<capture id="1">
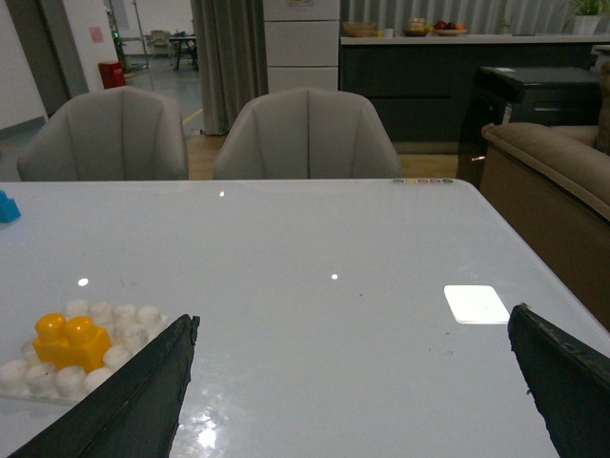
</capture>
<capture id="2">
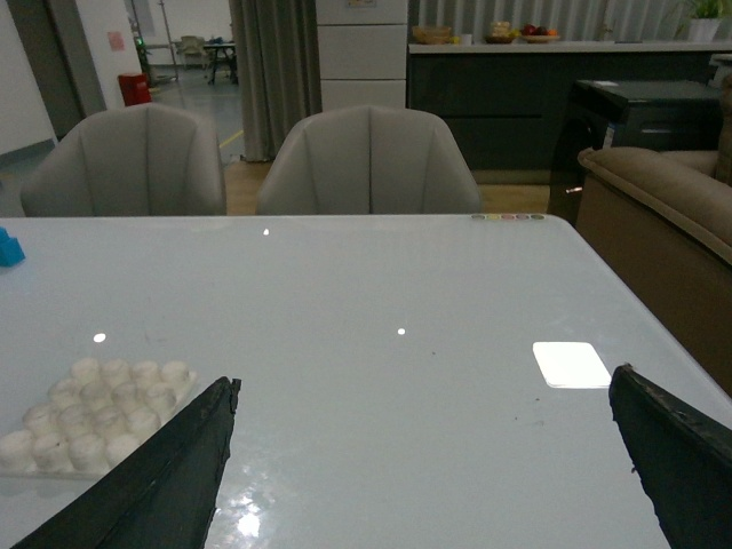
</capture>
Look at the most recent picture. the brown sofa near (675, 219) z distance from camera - 1134 mm
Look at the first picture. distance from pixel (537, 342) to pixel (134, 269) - 602 mm
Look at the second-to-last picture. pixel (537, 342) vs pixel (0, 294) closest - pixel (537, 342)
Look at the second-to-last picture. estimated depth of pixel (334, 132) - 987 mm
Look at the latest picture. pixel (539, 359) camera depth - 522 mm
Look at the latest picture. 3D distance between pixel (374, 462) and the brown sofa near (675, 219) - 1108 mm
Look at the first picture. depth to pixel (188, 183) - 902 mm
